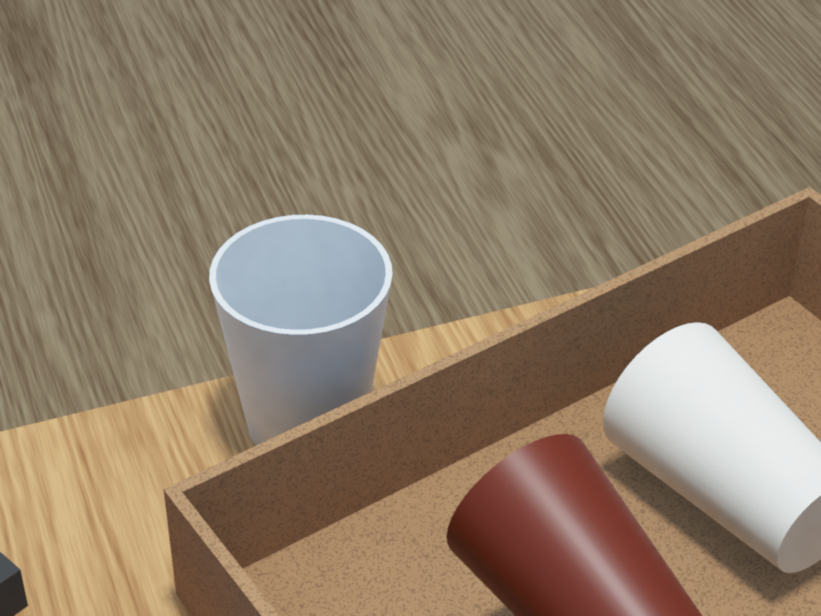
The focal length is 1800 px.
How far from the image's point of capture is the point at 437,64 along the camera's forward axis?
100.81 inches

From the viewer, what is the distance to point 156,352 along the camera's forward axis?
2.112m

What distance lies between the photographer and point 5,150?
2401mm

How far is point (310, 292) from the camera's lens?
0.938 metres

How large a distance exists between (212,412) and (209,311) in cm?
121.9

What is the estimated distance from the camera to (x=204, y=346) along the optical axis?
2121 millimetres

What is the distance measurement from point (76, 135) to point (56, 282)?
0.302 m

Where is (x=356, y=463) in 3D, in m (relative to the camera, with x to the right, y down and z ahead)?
(-0.026, 0.076, 0.878)

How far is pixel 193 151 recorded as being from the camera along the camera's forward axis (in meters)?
2.404

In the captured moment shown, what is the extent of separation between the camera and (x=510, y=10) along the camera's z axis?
266.7cm

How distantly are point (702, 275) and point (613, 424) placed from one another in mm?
115

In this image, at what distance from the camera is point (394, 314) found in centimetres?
216.6

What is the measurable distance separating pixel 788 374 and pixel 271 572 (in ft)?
1.008

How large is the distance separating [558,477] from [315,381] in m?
0.162

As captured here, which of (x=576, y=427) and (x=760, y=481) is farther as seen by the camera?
(x=576, y=427)

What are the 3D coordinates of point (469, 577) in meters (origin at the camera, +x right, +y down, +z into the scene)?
(0.028, 0.130, 0.871)

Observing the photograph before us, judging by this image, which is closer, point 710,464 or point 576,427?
point 710,464

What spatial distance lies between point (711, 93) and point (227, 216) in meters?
0.712

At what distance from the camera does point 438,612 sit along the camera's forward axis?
855mm

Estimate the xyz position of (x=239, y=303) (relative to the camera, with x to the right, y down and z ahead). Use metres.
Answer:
(-0.087, -0.002, 0.918)
